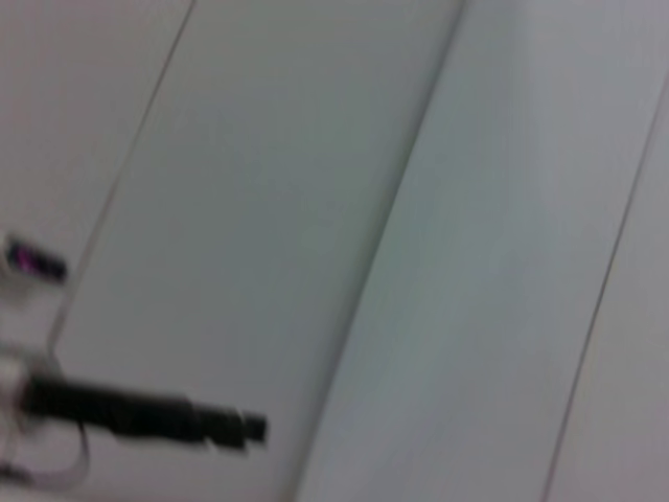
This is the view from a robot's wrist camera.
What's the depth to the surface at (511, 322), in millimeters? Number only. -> 641
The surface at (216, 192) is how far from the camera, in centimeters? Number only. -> 80.7
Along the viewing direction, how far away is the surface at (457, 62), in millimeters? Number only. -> 885
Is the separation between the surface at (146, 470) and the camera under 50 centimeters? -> No.
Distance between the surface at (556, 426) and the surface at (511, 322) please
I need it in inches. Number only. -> 4.8
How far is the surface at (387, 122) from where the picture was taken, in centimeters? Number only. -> 90.6
